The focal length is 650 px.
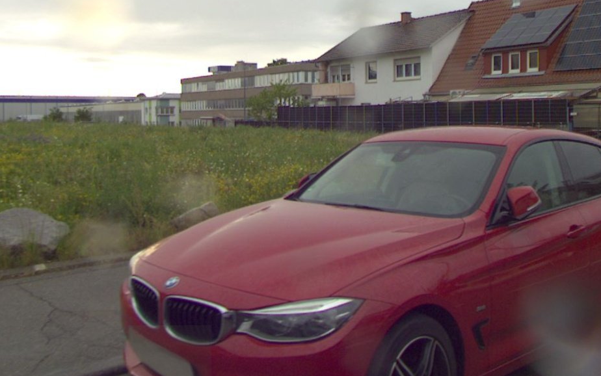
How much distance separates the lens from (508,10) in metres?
39.3

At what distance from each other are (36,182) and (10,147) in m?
8.07

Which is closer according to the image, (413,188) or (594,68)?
(413,188)

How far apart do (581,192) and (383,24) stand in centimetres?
4716

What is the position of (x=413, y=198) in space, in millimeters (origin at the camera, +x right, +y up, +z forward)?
(898, -75, 5300)

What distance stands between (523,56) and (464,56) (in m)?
4.98

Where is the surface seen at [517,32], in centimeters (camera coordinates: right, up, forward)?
(1215, 842, 3666)

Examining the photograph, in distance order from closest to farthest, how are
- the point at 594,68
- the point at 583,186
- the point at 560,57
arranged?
1. the point at 583,186
2. the point at 594,68
3. the point at 560,57

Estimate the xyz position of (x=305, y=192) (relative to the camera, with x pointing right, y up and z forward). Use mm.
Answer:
(32, -26, 4599)

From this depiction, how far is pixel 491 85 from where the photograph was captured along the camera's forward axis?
36265 mm

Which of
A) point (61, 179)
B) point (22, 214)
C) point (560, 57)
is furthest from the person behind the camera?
point (560, 57)

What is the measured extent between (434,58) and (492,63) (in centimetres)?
343

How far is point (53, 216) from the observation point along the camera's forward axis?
25.1 ft

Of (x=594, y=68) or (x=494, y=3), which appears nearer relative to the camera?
(x=594, y=68)

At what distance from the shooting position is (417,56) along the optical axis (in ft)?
136

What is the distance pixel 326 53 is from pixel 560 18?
19.1 metres

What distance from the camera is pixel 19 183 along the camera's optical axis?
27.1ft

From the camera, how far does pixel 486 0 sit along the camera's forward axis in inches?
1639

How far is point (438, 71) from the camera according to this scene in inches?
1598

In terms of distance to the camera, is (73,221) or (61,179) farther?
(61,179)

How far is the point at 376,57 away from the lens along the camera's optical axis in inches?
1763

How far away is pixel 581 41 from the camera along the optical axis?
1322 inches

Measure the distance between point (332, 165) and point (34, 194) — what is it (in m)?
5.44
